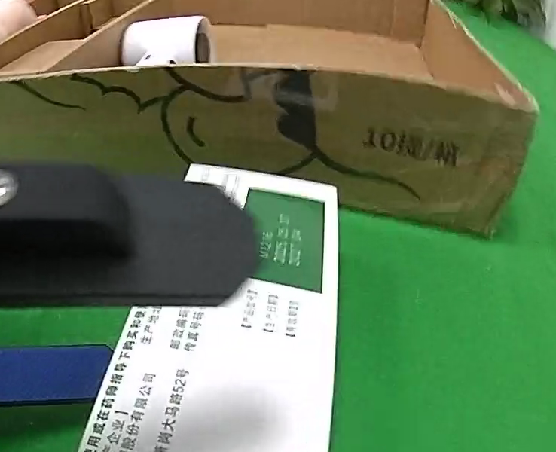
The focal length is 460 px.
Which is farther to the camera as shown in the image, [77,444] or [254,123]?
[254,123]

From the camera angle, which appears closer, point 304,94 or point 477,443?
point 477,443

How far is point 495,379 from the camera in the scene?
15.9 cm

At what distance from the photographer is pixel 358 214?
0.741 feet

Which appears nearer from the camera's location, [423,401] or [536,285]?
[423,401]

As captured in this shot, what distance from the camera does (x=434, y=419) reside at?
144 millimetres

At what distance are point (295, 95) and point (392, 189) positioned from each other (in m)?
0.063

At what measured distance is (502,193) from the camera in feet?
0.682

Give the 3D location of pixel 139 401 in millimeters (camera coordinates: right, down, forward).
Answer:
(-33, 42, 101)

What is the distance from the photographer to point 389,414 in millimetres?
144

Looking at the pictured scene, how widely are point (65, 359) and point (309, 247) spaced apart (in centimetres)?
8.8

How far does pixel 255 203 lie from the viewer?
0.160 m

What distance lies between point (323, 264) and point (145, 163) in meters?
0.122

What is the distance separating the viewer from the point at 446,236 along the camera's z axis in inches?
8.69

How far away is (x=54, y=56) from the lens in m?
0.272

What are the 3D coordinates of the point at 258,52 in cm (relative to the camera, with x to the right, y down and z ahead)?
(-1.1, -16.0, 40.1)

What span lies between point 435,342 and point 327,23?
0.399 meters

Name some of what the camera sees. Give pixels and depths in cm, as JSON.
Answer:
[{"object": "long white medicine carton", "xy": [218, 434], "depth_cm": 9.8}, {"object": "open cardboard box", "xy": [408, 162], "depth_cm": 20.6}, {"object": "white roll", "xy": [168, 38], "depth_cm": 29.1}]
